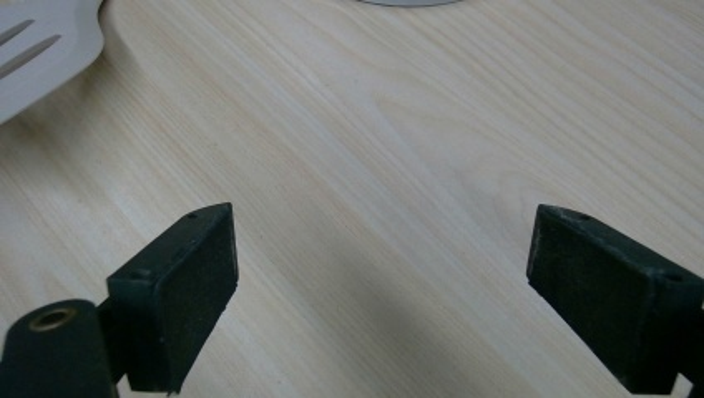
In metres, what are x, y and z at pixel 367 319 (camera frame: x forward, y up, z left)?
(0.163, -0.055, -0.007)

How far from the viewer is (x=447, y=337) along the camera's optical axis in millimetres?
162

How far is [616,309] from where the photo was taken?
0.235ft

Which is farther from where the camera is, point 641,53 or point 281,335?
point 641,53

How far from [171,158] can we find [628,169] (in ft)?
0.77

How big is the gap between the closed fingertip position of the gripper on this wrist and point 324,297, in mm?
69

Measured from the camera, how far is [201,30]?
20.4 cm

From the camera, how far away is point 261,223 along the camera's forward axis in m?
0.17

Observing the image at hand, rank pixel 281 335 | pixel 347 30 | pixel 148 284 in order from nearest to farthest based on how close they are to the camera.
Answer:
pixel 148 284, pixel 281 335, pixel 347 30

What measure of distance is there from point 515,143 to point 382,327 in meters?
0.12

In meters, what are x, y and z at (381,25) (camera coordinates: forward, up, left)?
(0.208, 0.100, -0.017)

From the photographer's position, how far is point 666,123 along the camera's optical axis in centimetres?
19.5

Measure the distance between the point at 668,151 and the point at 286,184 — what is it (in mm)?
201

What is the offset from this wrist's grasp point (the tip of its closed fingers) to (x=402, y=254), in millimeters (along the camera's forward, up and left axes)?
(59, -20, -15)

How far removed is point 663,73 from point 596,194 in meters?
0.09

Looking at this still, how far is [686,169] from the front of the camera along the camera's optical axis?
187 millimetres

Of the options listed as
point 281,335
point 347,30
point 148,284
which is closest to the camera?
point 148,284

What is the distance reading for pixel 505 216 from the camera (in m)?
0.18

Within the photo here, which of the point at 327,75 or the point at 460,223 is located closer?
the point at 460,223

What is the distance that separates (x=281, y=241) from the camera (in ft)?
0.56

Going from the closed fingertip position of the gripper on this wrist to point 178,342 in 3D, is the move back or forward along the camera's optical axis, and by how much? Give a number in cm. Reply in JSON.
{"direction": "back", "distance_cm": 4.4}

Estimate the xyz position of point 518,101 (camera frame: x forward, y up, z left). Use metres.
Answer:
(0.196, 0.053, -0.091)

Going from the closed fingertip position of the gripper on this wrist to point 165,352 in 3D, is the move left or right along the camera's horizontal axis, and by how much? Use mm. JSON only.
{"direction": "left", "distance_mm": 42}

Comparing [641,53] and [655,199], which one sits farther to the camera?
[641,53]

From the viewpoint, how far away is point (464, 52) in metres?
0.20

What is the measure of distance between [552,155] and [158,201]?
0.659 feet

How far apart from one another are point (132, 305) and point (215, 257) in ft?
0.08
